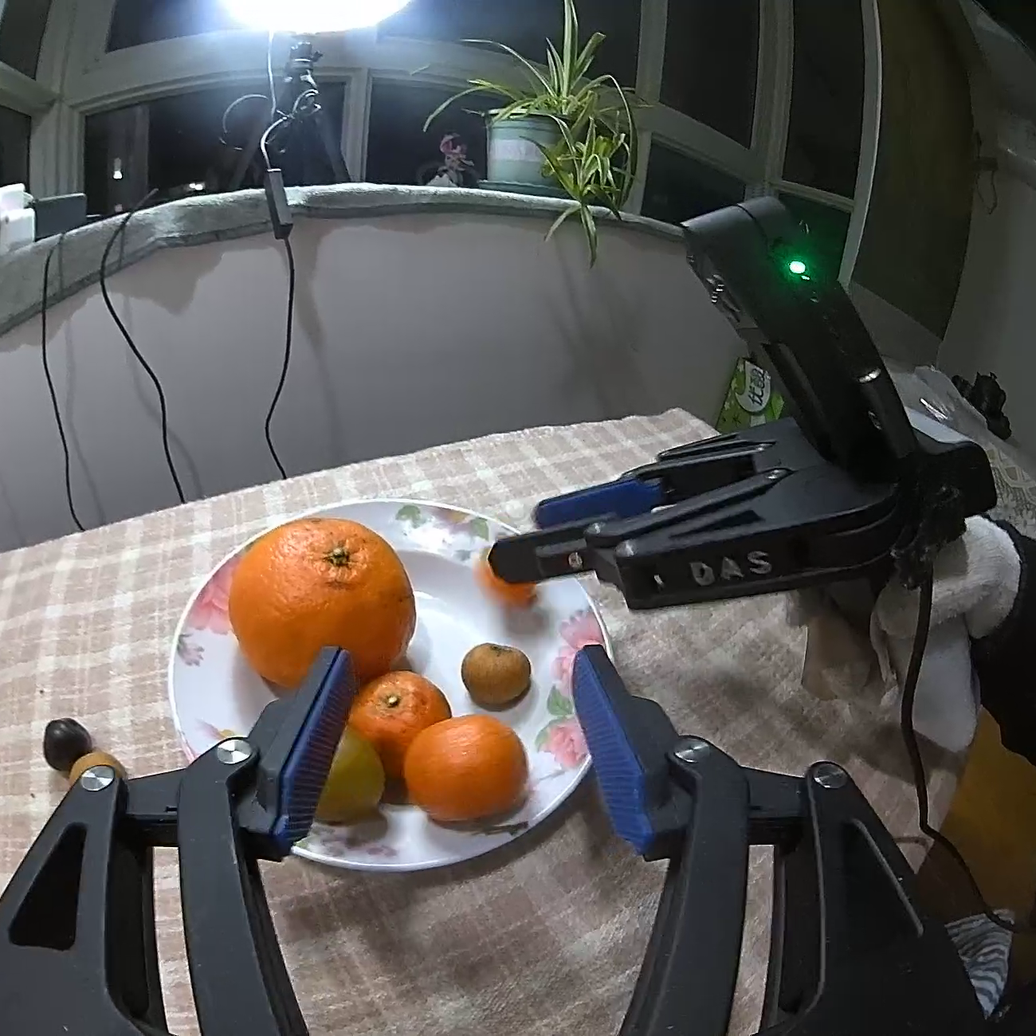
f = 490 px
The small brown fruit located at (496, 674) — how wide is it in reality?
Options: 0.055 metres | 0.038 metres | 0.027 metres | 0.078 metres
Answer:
0.027 metres
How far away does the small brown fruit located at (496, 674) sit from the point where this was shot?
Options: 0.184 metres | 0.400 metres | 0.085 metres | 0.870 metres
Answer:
0.184 metres
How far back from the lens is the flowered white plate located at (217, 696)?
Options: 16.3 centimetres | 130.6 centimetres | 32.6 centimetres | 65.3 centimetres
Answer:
16.3 centimetres
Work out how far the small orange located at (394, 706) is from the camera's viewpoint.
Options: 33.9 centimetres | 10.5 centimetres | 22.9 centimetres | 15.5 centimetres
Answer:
15.5 centimetres
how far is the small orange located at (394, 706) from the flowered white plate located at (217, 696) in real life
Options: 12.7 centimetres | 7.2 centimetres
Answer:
7.2 centimetres
